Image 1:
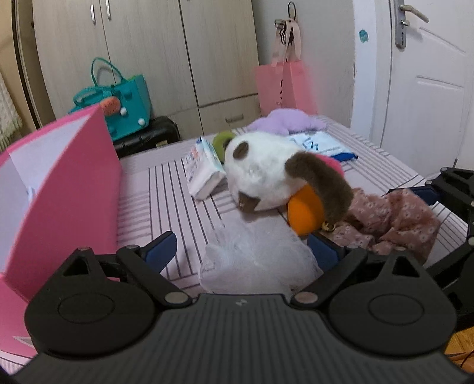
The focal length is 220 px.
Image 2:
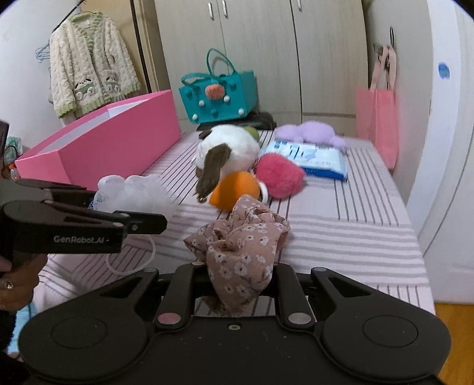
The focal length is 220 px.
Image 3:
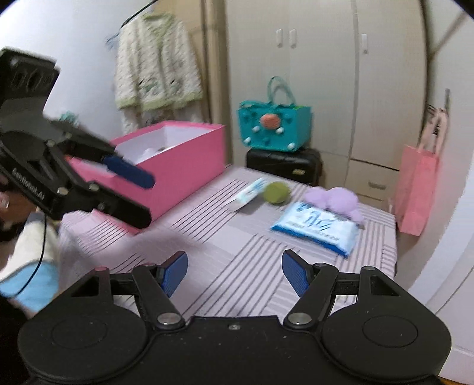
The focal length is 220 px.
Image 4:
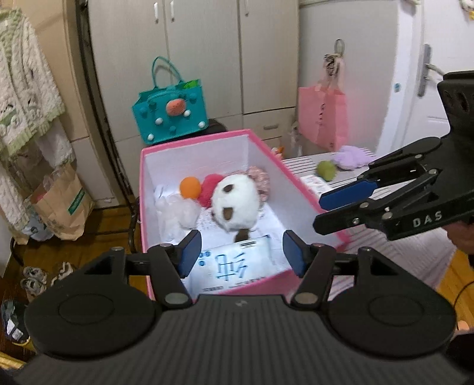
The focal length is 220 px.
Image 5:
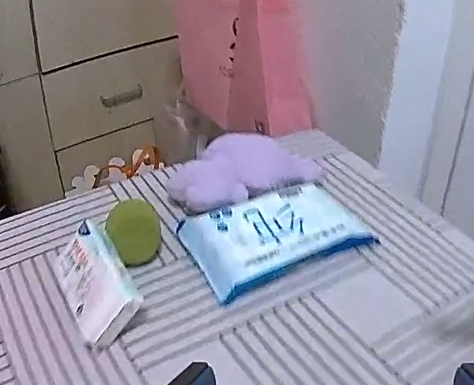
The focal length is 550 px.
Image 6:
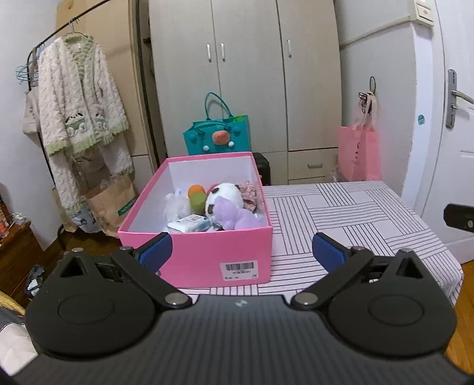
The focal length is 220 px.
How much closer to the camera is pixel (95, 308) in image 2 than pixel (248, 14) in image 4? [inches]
31.1 in.
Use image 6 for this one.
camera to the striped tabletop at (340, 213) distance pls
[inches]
~17.5 in.
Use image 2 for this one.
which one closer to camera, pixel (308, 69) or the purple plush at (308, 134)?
The purple plush at (308, 134).
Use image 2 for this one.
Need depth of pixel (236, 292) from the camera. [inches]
~3.5 in.
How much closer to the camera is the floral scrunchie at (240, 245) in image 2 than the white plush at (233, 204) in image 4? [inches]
8.6 in.
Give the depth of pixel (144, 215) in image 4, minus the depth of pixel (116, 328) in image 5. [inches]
-2.5 in.
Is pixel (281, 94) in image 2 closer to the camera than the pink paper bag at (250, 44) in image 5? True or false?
False.
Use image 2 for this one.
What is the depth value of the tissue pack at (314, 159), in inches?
~11.0 in.
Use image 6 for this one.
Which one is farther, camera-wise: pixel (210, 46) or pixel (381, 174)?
Pixel (210, 46).
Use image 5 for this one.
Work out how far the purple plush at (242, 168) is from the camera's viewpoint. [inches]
~16.7 in.
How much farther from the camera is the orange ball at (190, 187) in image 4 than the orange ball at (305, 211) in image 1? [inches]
7.9 in.
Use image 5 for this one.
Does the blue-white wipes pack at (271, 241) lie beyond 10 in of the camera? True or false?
True.
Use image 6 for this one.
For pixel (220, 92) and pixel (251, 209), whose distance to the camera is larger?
Pixel (220, 92).
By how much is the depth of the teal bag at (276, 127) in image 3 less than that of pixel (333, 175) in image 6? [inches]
12.2 in.
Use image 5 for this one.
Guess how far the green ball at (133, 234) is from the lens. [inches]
~14.4 in.
